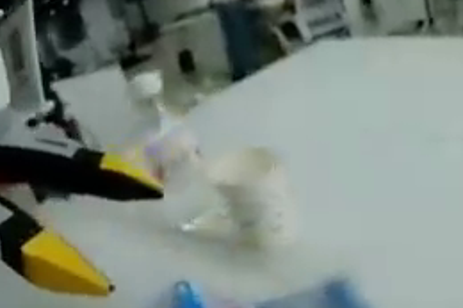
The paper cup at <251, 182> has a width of 6.3 cm.
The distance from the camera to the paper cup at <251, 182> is 32.3 cm.
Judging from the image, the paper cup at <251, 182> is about 10.2 cm long.
